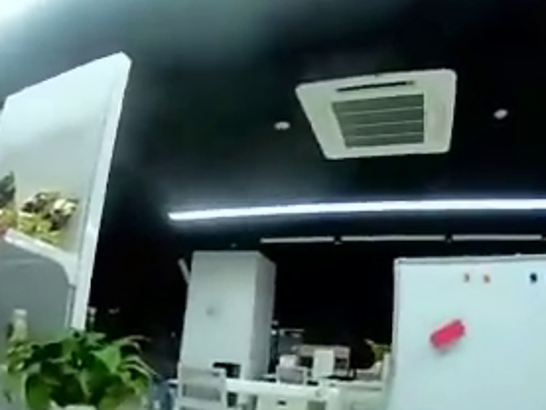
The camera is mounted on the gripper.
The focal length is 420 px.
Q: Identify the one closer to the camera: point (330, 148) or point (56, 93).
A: Point (56, 93).
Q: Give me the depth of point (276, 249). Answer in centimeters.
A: 586 centimetres.
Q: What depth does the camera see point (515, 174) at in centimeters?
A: 334 centimetres.
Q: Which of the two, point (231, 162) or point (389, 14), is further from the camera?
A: Point (231, 162).
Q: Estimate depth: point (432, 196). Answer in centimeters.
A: 384 centimetres.
